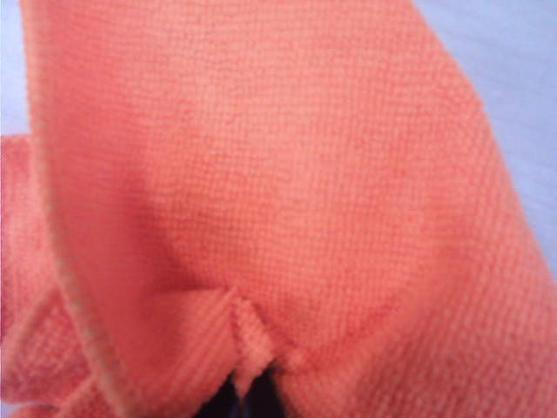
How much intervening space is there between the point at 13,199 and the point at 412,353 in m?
0.098

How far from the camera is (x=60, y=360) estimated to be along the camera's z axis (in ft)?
0.286

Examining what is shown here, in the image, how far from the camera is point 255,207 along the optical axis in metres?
0.092

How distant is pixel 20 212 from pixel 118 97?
0.121 feet

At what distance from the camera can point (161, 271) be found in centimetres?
9.4

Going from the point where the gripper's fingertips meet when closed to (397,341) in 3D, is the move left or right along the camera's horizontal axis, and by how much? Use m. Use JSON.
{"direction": "right", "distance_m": 0.032}

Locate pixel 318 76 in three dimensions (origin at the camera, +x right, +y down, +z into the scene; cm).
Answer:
(0.8, -3.0, 9.2)

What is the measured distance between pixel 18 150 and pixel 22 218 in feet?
0.055

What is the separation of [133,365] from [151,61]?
0.226ft

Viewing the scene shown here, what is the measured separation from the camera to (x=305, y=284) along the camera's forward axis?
90 millimetres

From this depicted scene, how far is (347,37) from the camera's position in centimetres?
9.1

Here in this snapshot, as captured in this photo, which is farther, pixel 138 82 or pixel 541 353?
pixel 138 82

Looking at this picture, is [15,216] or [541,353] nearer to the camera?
[541,353]

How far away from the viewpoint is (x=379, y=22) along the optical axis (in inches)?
3.58

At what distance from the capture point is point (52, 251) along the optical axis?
0.281 feet

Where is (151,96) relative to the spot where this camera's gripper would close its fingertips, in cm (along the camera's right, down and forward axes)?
(-2.3, -6.4, 0.1)

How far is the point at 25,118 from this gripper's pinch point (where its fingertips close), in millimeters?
82

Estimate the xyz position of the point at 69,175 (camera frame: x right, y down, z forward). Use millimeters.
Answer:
(-49, -7, 90)

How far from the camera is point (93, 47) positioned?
9.5 centimetres

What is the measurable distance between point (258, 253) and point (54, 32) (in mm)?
69

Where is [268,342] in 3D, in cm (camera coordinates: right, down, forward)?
(-0.3, 2.9, 8.6)

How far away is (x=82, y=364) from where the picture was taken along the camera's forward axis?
0.087 metres

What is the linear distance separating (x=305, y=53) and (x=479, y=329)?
0.069 m
